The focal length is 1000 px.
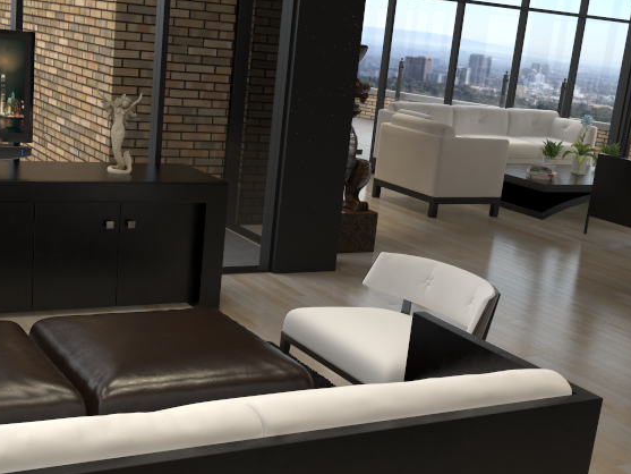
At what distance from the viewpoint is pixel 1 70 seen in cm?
510

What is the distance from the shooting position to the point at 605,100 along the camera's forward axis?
13.6m

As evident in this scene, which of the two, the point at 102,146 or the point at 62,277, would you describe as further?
the point at 102,146

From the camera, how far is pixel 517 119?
12.4 m

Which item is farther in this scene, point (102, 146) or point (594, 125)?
point (594, 125)

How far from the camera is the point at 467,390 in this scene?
2.53 metres

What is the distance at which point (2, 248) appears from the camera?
508 cm

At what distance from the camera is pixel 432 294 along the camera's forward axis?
4440mm

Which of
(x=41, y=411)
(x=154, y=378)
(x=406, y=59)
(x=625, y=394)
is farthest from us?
(x=406, y=59)

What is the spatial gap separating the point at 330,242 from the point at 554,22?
716cm

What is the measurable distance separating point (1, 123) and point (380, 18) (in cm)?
698

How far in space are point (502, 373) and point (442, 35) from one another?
9755 millimetres

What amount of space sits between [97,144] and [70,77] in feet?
1.37

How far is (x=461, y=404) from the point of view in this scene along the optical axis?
2502 millimetres

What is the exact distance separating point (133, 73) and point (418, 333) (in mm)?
3264

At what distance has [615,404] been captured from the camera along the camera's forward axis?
4.87m

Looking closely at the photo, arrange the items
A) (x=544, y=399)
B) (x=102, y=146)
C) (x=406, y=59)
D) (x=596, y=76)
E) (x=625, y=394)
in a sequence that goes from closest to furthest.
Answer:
1. (x=544, y=399)
2. (x=625, y=394)
3. (x=102, y=146)
4. (x=406, y=59)
5. (x=596, y=76)

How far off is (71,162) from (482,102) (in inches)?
305

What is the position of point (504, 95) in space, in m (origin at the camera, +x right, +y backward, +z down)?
(2.36, -12.67, -1.75)

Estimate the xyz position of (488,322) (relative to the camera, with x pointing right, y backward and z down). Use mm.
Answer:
(713, -4112, 353)

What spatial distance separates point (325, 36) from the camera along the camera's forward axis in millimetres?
6463

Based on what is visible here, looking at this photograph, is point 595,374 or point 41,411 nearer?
point 41,411

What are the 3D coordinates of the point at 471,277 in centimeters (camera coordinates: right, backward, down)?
(67, -430, 17)
